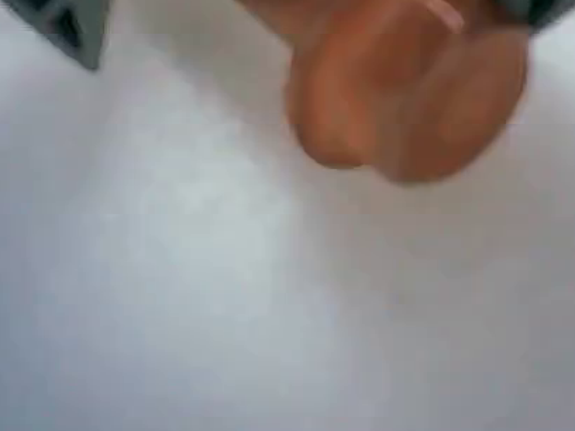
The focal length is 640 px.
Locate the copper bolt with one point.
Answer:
(407,78)

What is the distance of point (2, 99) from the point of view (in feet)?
0.402

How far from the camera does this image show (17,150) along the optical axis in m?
0.129

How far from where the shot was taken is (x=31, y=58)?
0.117m

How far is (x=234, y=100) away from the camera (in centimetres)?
11.7

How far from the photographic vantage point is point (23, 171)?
13.1 cm
